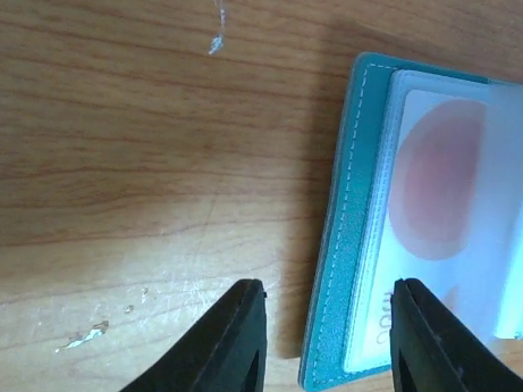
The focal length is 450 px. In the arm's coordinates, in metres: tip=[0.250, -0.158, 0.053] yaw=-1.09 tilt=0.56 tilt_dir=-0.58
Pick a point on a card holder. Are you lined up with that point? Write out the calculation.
Card holder: at (365, 126)
Where the gripper would land: (258, 241)
Offset right in the picture ~ 0.027 m
Offset up in the picture ~ 0.034 m
Picture right, in the arm's axes = (cos(yaw), sin(yaw)) = (cos(-1.09), sin(-1.09)) = (0.462, -0.887)
Picture up, in the arm's axes = (-sin(yaw), cos(yaw)) = (0.887, 0.462)
Move = offset right * picture right + offset up * picture up = 0.027 * (0.462, -0.887) + 0.034 * (0.887, 0.462) = (0.043, -0.008) m
New position = tip + move = (0.250, -0.158) + (0.043, -0.008) = (0.293, -0.166) m
Distance to move = sqrt(0.043**2 + (-0.008)**2) = 0.044 m
Lined up (within 0.02 m)? 0.044 >= 0.02, so no
